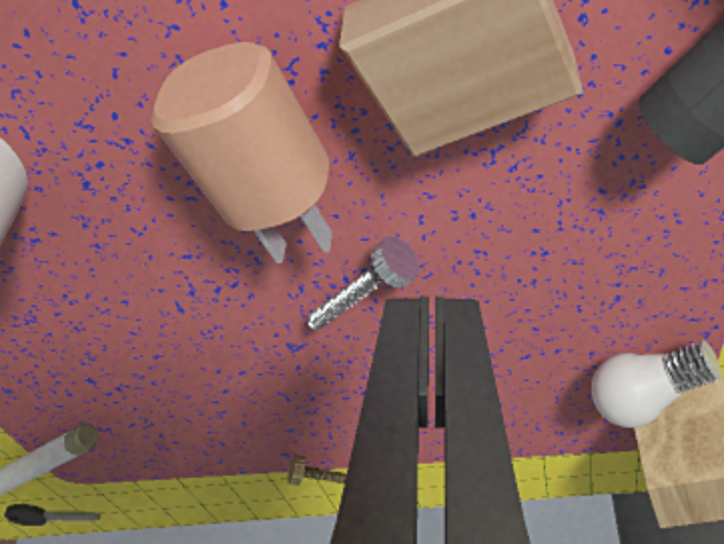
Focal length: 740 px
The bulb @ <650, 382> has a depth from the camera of 230 mm.
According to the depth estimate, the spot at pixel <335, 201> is 200 mm from the camera.
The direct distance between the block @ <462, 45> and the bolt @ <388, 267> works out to 74 mm.
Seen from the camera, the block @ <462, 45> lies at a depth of 141 mm.
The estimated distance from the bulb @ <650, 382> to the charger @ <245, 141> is 152 mm.
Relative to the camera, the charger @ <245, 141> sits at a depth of 151 mm.
